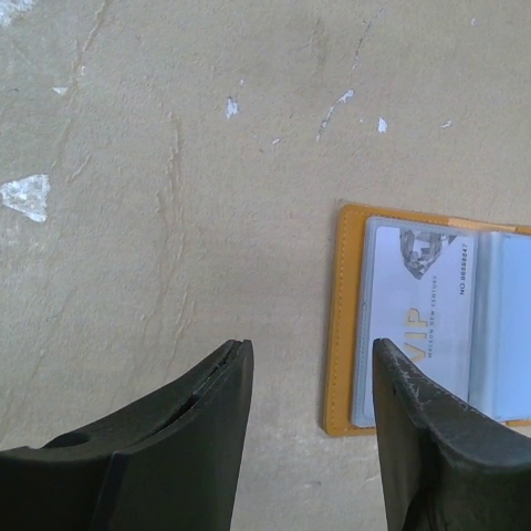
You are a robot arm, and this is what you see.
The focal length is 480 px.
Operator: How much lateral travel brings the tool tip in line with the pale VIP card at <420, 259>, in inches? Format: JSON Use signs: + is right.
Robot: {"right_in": 1.9}
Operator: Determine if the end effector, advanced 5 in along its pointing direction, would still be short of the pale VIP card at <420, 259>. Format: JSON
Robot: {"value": false}
